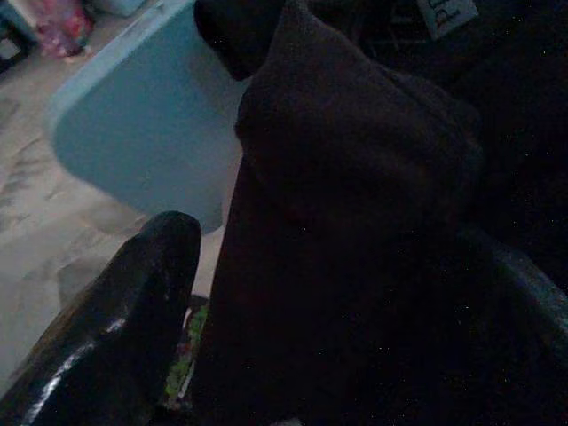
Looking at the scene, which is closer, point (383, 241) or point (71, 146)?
point (383, 241)

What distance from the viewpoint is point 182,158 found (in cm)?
27.7

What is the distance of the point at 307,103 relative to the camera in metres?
0.089

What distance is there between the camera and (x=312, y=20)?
0.095 meters

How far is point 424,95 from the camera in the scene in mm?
88

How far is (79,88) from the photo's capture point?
0.225 meters

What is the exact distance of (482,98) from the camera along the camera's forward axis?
0.319 ft

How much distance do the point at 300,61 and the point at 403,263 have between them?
5.7 cm

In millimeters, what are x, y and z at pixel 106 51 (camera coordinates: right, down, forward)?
(-117, -106, 233)

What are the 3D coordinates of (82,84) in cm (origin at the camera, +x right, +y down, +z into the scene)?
(-12.8, -8.1, 22.6)

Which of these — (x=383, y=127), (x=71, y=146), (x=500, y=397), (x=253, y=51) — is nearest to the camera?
(x=500, y=397)

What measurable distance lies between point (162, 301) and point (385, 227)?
0.057 metres

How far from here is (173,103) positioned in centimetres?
25.1

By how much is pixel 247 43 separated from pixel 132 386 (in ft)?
0.521

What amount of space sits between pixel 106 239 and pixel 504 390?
1040mm

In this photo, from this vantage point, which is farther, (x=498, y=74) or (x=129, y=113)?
(x=129, y=113)

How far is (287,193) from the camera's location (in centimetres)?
10.2

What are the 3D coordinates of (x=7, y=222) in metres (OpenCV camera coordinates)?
(-0.831, 0.026, 1.068)

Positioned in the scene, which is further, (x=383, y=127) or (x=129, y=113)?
(x=129, y=113)

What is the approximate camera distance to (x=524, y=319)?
2.56 inches

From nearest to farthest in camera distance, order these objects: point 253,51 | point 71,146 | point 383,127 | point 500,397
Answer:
point 500,397, point 383,127, point 253,51, point 71,146

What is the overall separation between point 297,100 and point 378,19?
0.065m
